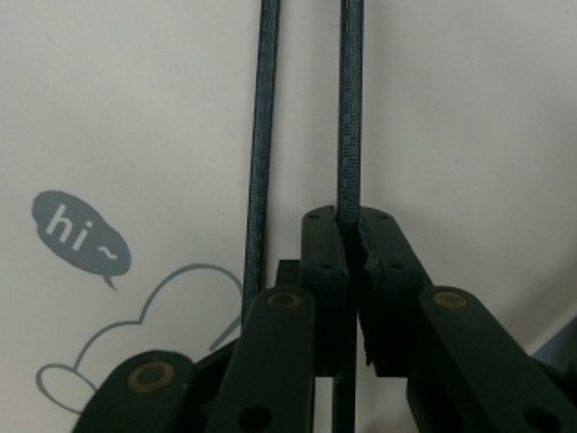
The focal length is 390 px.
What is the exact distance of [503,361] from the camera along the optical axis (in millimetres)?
53

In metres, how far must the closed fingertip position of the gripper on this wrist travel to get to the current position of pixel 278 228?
0.018

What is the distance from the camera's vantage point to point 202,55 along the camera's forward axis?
105 mm

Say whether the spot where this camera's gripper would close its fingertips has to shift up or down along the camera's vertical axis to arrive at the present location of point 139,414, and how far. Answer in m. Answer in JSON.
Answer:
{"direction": "down", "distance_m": 0.019}

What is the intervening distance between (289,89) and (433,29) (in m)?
0.040

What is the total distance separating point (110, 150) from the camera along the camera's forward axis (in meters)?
0.112

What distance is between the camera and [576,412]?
0.044 metres

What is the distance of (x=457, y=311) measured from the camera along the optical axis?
64 mm

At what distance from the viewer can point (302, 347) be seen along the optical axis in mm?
58

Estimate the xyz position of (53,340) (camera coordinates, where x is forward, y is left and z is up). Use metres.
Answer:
(0.124, 0.072, -0.038)

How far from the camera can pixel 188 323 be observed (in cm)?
12.0

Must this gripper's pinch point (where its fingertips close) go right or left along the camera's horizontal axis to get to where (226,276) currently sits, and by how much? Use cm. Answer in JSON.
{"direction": "left", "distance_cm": 3.3}

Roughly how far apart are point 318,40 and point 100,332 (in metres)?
0.106

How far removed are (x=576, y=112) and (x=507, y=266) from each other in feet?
0.148

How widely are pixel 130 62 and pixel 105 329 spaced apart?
7.8 centimetres

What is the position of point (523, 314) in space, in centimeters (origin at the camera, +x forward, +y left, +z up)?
(10.9, -6.8, -2.8)

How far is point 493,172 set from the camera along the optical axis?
0.343 feet

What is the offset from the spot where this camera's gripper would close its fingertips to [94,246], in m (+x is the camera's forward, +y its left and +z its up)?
(0.006, 0.072, -0.002)

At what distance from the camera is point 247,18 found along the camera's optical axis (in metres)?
0.102

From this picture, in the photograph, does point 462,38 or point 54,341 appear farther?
point 54,341

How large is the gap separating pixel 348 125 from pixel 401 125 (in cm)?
1.6

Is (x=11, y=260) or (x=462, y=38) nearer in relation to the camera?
(x=462, y=38)

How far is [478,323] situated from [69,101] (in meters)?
0.114

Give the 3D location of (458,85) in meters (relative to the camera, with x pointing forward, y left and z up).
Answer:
(0.101, -0.045, 0.035)

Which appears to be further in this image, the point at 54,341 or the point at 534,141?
the point at 54,341
